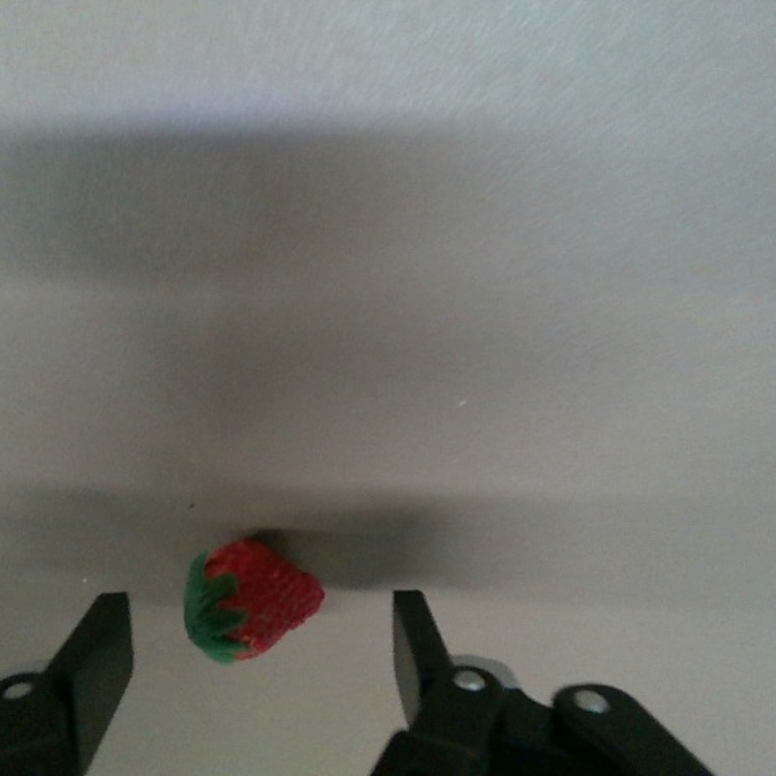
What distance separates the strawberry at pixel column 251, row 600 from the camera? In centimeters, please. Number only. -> 15.6
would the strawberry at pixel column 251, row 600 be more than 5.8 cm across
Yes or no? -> No
